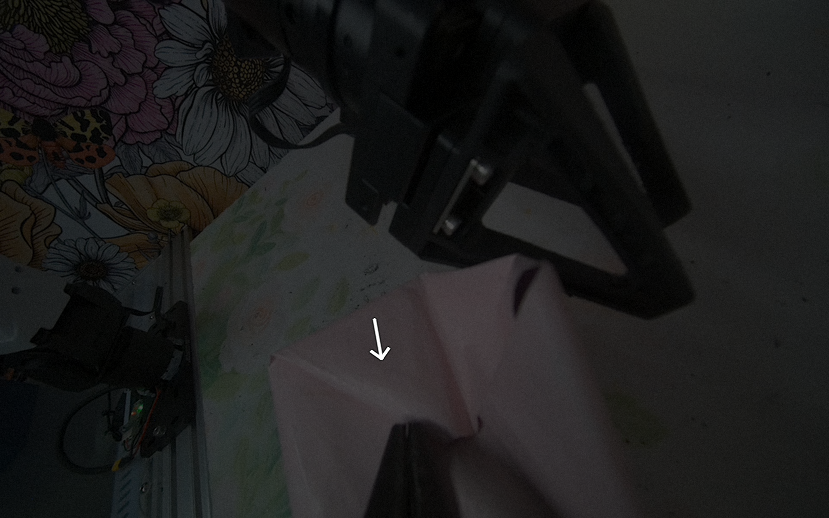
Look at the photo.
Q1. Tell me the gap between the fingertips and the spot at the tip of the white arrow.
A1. It measures 2.7 cm.

